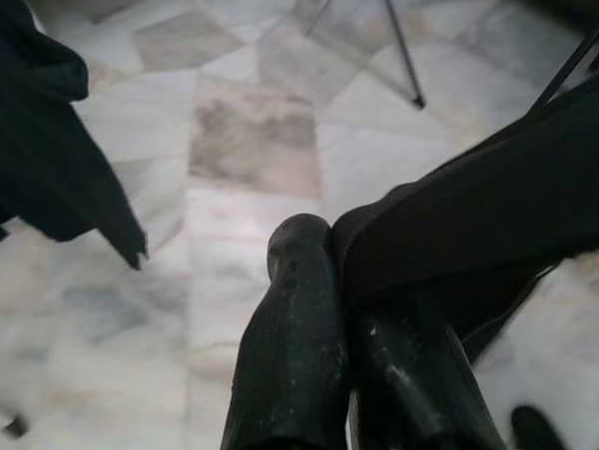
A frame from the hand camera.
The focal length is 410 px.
Input: Report the depth value at point column 434, row 123. A rough figure will do.
Output: About 947 mm
Input: Range to point column 310, row 27? A rough figure will do.
Output: About 1139 mm
Input: Please tell me the depth of point column 573, row 311 as seen from the camera. A rough figure will do.
Output: About 777 mm
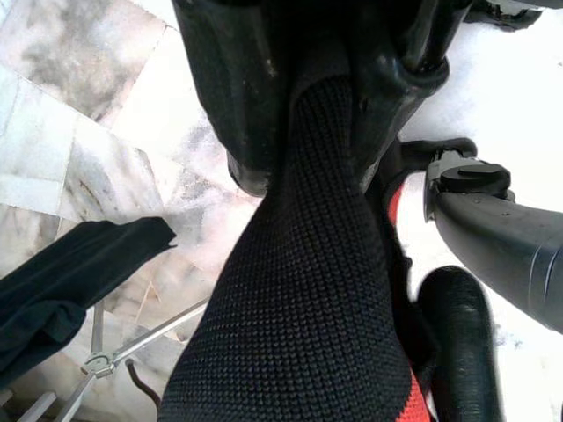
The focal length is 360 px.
Input: Report the depth value at point column 270, row 405. A rough figure will do.
Output: About 56 mm
Input: Range to point column 54, row 215? A rough figure will do.
Output: About 1132 mm
Input: Please tell me the depth of point column 190, row 375 as seen from the camera. A rough figure will do.
Output: About 64 mm
